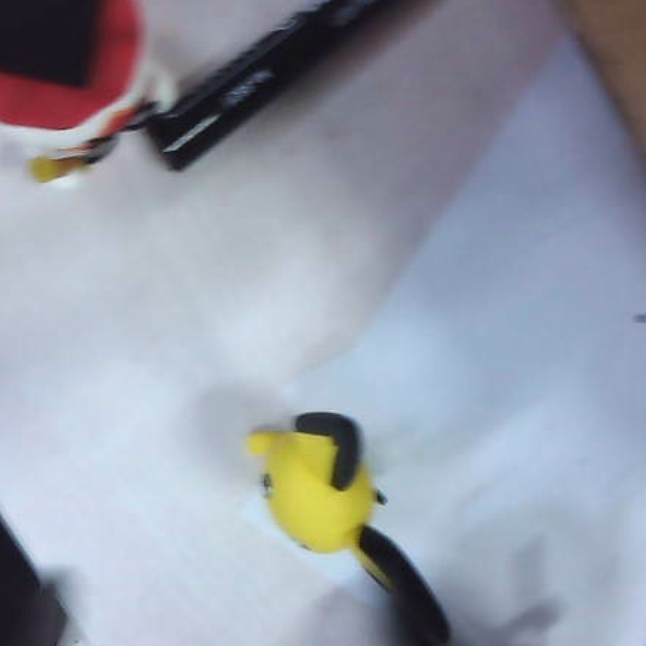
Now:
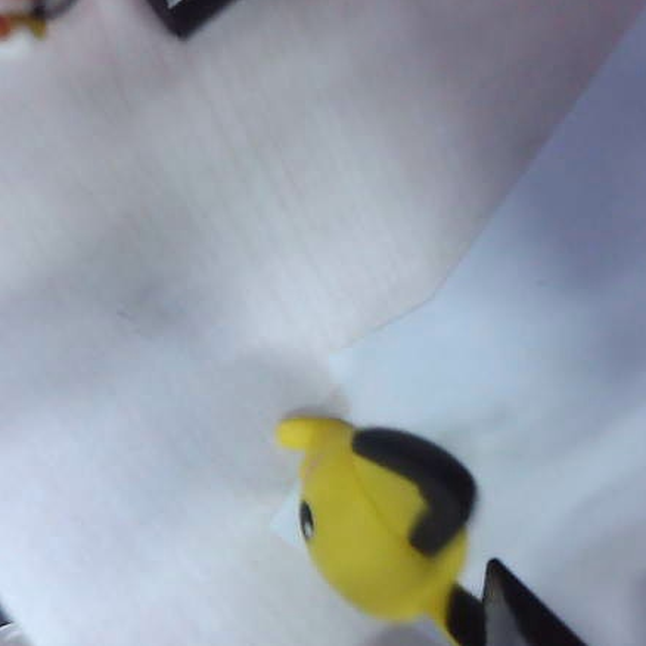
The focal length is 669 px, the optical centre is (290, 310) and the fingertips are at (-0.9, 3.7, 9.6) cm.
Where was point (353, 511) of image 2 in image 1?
[294, 471]
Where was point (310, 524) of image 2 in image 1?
[269, 486]
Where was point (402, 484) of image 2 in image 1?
[324, 440]
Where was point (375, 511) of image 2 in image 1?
[308, 467]
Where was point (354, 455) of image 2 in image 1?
[296, 432]
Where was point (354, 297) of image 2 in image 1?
[299, 344]
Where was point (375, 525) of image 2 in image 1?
[308, 477]
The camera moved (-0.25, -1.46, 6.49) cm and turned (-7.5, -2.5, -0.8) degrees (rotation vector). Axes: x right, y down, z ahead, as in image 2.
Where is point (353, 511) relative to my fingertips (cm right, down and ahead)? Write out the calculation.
In image 1: (294, 471)
Lens distortion: small
Without the rotation = (294, 471) rotated by (7.5, 2.5, 0.8) degrees = (321, 381)
Shift in y = 381 - 511 = -130 px
Pixels from centre = 381 - 310 = 71 px
Depth = (focal length × move down - pixels from centre × move ahead) / shift = (669 × (-1.46) - 71 × 6.49) / (-130) = (-976.74 - 460.79) / (-130) = -1437.53 / (-130) = 11.1 cm
Right of the camera = (x - centre x) × depth / focal length = (353 - 290) × 11.1 / 669 = 1.0 cm
Down from the camera = (y - centre y) × depth / focal length = (511 - 310) × 11.1 / 669 = 3.3 cm
From the fingertips = (right, down, depth) - fingertips = (1.0, 3.3, 11.1) - (-0.9, 3.7, 9.6) = (1.9, -0.4, 1.5) cm
Between the fingers? no
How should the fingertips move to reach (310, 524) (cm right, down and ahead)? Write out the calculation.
In image 1: (269, 486)
Lens distortion: small
Without the rotation = (269, 486) rotated by (7.5, 2.5, 0.8) degrees = (297, 395)
Shift in y = 395 - 524 = -129 px
Pixels from centre = 395 - 310 = 85 px
Depth = (focal length × move down - pixels from centre × move ahead) / shift = (669 × (-1.46) - 85 × 6.49) / (-129) = (-976.74 - 551.65) / (-129) = -1528.39 / (-129) = 11.8 cm
Right of the camera = (x - centre x) × depth / focal length = (310 - 290) × 11.8 / 669 = 0.4 cm
Down from the camera = (y - centre y) × depth / focal length = (524 - 310) × 11.8 / 669 = 3.8 cm
From the fingertips = (right, down, depth) - fingertips = (0.4, 3.8, 11.8) - (-0.9, 3.7, 9.6) = (1.3, 0.1, 2.2) cm
Between the fingers? no
